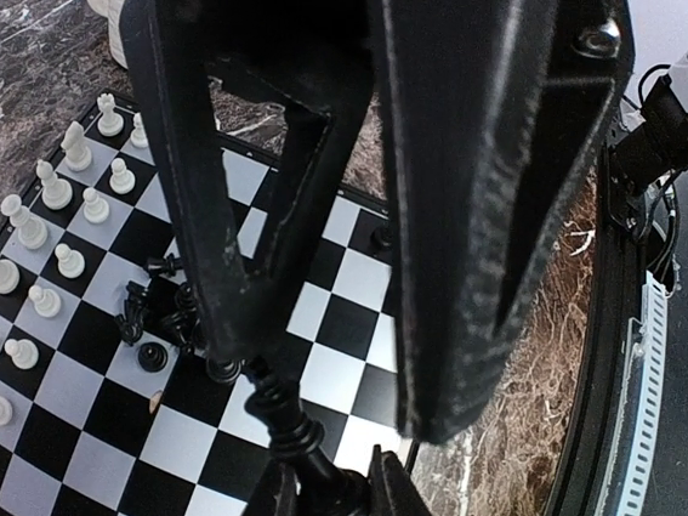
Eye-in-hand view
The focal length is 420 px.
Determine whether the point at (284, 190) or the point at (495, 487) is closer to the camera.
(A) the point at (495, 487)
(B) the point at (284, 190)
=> B
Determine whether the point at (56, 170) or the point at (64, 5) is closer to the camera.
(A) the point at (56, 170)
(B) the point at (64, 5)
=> A
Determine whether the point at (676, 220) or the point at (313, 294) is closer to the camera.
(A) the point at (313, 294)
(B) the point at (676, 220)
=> A
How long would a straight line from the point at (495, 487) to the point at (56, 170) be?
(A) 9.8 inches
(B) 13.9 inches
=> B
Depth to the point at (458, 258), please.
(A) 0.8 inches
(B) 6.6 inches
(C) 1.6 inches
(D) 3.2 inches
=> C
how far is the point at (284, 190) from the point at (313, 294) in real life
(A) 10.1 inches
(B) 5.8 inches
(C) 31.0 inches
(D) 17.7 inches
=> B
